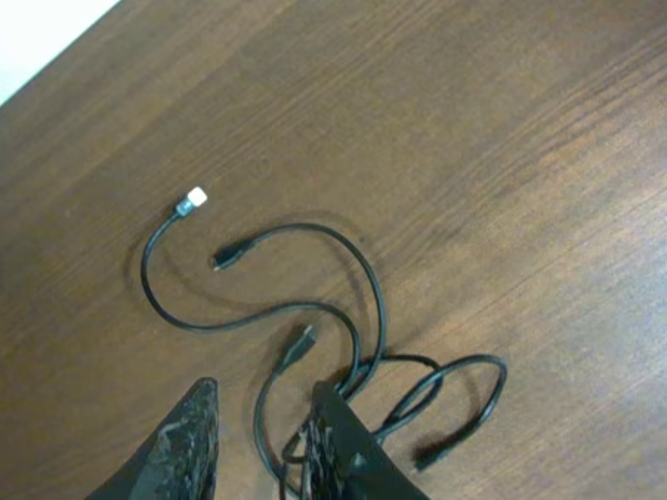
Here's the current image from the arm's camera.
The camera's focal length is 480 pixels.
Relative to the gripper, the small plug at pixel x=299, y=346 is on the right.
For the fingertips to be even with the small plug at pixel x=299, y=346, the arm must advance 261 mm.
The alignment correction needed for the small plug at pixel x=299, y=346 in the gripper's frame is 23 mm right and 199 mm down.
